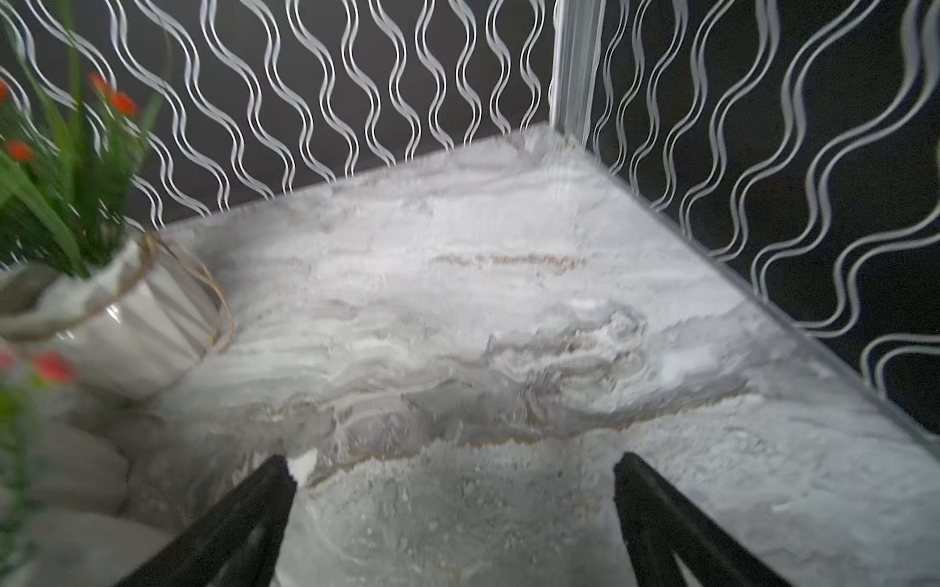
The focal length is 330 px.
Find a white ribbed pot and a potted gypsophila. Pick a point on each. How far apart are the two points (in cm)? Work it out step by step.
White ribbed pot: pixel (132, 323), depth ~ 20.0 cm
Potted gypsophila: pixel (103, 298), depth ~ 18.8 cm
Offset across the image ~ 1.5 cm
Depth offset = 20.0 - 18.8 = 1.2 cm
Total distance = sqrt(offset across the image**2 + depth offset**2) = sqrt(1.5**2 + 1.2**2) = 1.9 cm
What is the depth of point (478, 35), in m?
0.377
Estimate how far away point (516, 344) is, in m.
0.212
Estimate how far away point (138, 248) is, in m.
0.207
